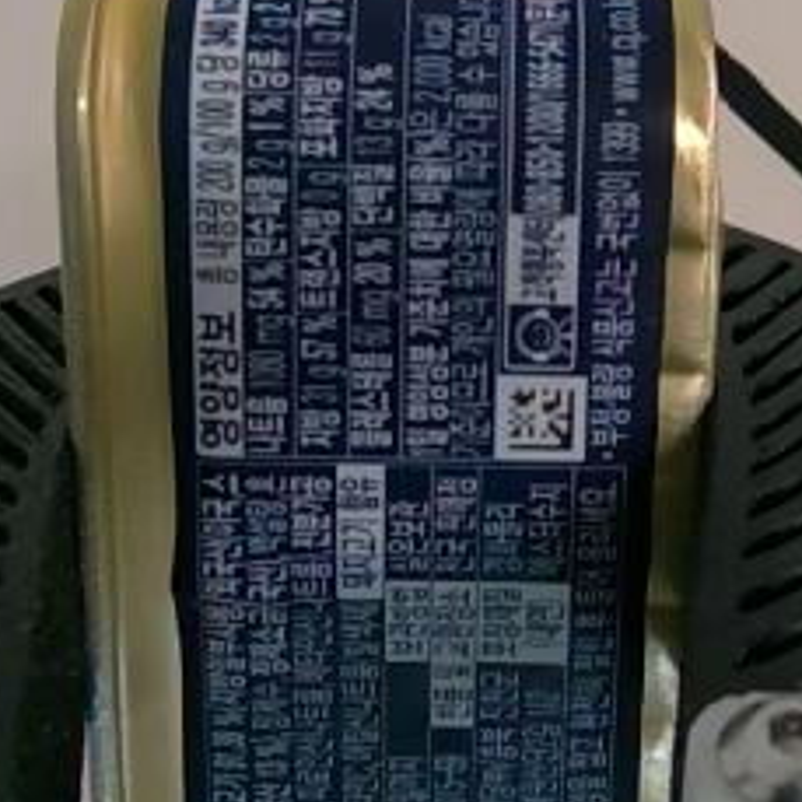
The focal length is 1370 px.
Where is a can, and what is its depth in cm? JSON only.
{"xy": [390, 204], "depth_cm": 10.1}
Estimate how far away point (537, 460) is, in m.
0.105
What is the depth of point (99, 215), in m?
0.099
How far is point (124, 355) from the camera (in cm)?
10.1
